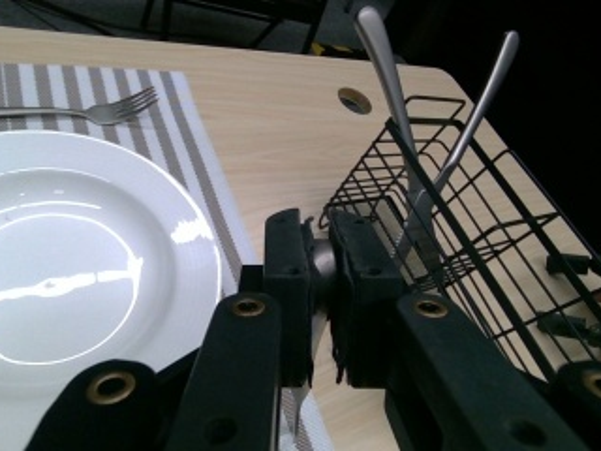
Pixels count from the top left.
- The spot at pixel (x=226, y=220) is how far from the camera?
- roughly 34.5 cm
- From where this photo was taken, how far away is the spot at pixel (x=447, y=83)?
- roughly 66.3 cm
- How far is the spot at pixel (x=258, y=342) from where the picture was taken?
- roughly 6.2 cm
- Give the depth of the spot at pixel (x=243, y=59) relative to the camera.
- roughly 48.2 cm
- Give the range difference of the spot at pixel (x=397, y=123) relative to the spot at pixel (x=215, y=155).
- roughly -9.8 cm
